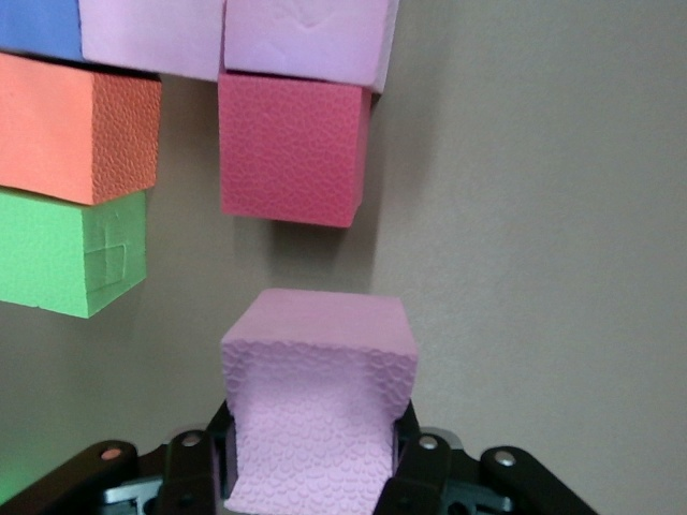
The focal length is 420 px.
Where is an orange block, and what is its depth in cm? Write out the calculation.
Location: (79, 128)
Opposite edges: (64, 198), (85, 70)
Apparent span = √((85 − 64)² + (198 − 70)²) = 130 px
Real span ≈ 5.9 cm
Depth = focal length × real span / apparent span = 420 × 5.9 / 130 = 19.1 cm
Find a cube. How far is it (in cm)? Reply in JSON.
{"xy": [70, 256], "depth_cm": 20.4}
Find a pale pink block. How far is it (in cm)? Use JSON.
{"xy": [161, 37], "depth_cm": 16.7}
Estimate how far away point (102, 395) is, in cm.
30.6
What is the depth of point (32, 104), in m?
0.180
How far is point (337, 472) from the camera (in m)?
0.144
